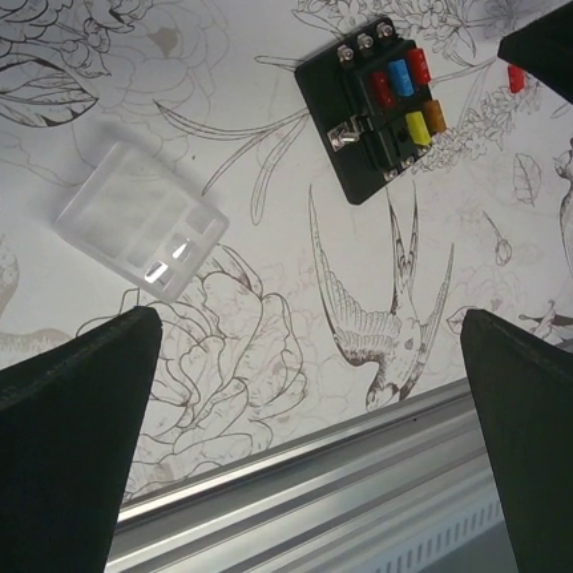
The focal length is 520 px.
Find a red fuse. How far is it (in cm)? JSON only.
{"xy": [416, 60], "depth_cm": 28.0}
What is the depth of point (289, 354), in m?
0.307
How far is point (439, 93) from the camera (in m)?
0.332
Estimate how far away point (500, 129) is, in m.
0.373
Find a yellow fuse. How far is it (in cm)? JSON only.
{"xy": [416, 124], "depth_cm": 29.0}
